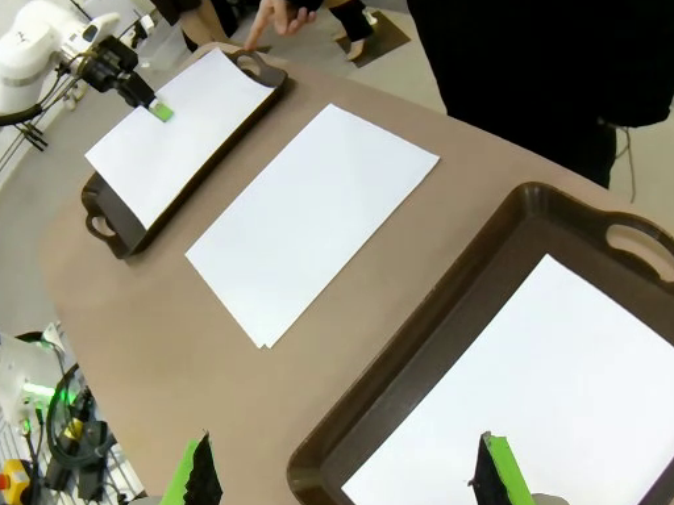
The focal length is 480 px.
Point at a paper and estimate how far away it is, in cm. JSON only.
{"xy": [278, 245], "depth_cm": 57.9}
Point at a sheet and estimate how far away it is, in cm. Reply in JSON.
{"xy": [146, 158], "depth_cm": 78.7}
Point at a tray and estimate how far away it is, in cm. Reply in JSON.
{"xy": [539, 221], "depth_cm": 44.8}
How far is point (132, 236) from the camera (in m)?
0.714
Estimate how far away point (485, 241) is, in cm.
44.6
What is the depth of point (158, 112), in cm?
76.4
